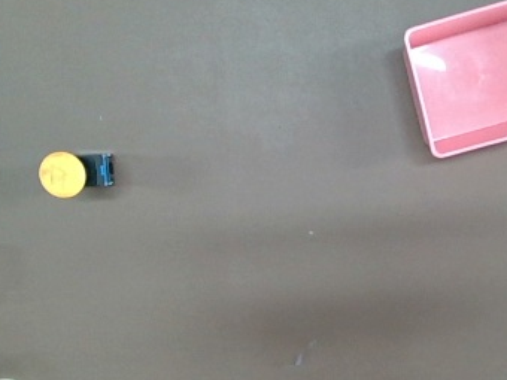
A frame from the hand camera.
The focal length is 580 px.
From the viewpoint of this photo, the pink bin at column 501, row 72 is fifty-four centimetres away.
Measured across, the yellow button at column 61, row 169 comes to four centimetres.
The yellow button at column 61, row 169 lies at roughly forty-eight centimetres from the camera.
The yellow button at column 61, row 169 and the pink bin at column 501, row 72 sit about forty centimetres from each other.
